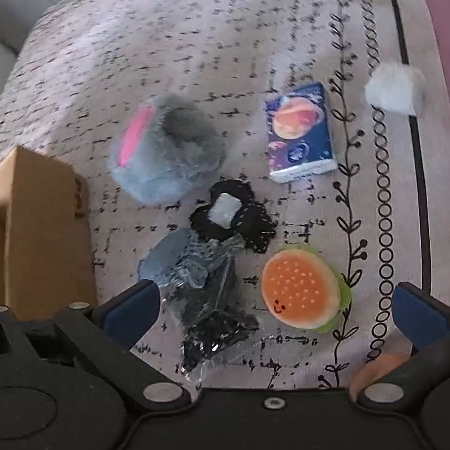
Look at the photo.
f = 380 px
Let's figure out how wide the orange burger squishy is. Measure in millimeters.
59 millimetres
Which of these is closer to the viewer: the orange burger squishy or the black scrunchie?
the orange burger squishy
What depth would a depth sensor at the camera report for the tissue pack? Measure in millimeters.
280 millimetres
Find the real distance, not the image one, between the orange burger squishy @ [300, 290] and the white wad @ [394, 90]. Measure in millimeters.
159 millimetres
